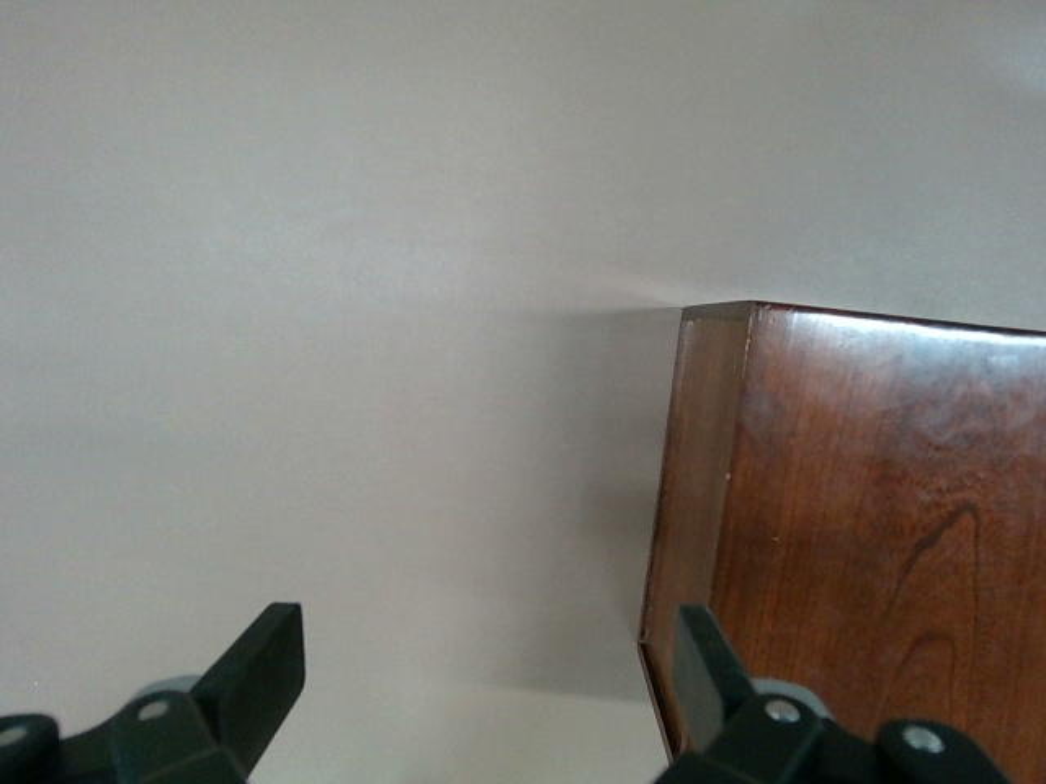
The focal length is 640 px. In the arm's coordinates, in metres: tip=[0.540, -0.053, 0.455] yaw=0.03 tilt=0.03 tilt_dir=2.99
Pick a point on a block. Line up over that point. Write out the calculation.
Block: pixel (852, 502)
Where the gripper would land: (534, 424)
Gap right in the picture ≈ 0.210 m
Gap up in the picture ≈ -0.029 m
Picture right, in the arm's axes = (cos(yaw), sin(yaw)) = (cos(0.03), sin(0.03)) = (1.000, 0.030)
Picture up, in the arm's axes = (-sin(yaw), cos(yaw)) = (-0.030, 1.000)
Move = gap right × picture right + gap up × picture up = 0.210 × (1.000, 0.030) + (-0.029) × (-0.030, 1.000) = (0.211, -0.023) m
New position = tip + move = (0.540, -0.053) + (0.211, -0.023) = (0.751, -0.076) m
Distance to move = √(0.211² + (-0.023)²) = 0.212 m
Lined up already (within 0.02 m)? 0.212 ≥ 0.02, so no
